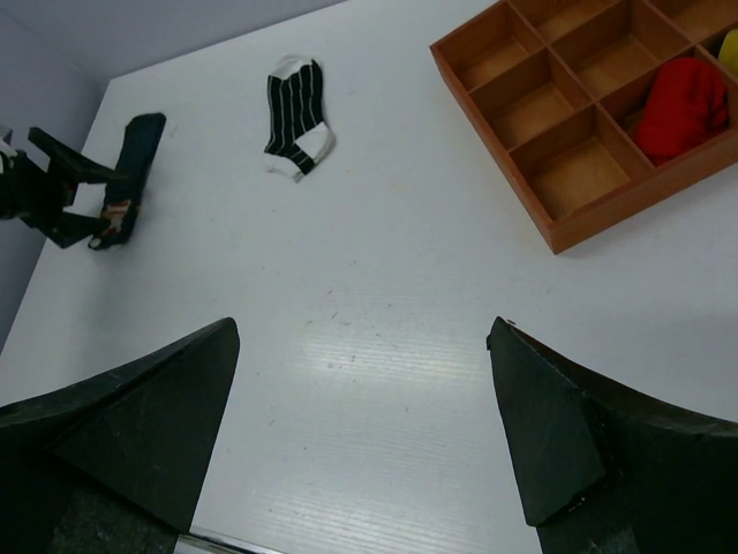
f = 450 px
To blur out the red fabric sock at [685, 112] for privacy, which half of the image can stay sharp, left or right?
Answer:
left
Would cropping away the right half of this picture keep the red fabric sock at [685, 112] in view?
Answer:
no
